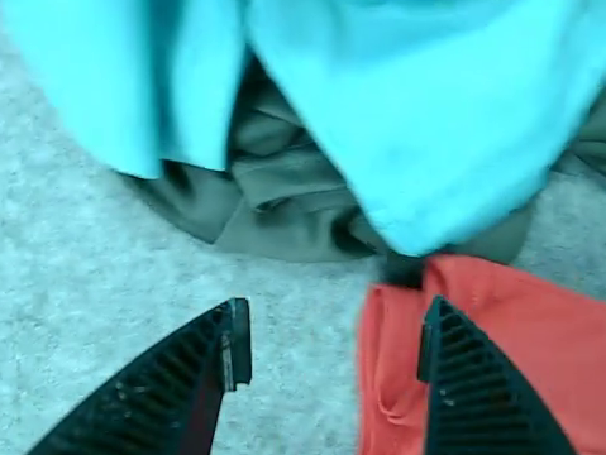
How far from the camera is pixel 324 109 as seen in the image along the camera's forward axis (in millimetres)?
144

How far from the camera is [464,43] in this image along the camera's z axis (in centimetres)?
14.3

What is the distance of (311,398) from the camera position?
0.200 meters

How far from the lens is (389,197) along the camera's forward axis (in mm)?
149

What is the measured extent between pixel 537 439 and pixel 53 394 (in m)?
0.169

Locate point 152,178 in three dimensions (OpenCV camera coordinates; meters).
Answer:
(-0.047, -0.015, 0.177)

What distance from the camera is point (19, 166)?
19.1cm

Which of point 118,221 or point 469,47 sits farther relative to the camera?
point 118,221

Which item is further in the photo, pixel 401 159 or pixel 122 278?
pixel 122 278

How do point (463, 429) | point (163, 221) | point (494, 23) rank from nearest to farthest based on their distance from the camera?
1. point (463, 429)
2. point (494, 23)
3. point (163, 221)

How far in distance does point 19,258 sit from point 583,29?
18.5 centimetres

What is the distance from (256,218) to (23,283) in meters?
0.088

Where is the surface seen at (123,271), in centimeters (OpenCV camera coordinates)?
(-6.2, 1.5, 19.5)

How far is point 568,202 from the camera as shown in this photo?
0.626 ft

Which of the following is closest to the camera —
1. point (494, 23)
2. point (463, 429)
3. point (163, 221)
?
point (463, 429)

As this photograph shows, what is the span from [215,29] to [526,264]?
0.405ft

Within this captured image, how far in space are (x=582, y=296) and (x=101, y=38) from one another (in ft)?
0.514

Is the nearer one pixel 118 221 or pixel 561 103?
pixel 561 103

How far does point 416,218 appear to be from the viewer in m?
0.151

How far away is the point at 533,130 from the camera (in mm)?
147

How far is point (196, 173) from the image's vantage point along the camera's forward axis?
6.93 inches

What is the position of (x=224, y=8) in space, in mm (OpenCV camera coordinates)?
(-20, -57, 149)

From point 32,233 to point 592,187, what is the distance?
0.610 feet
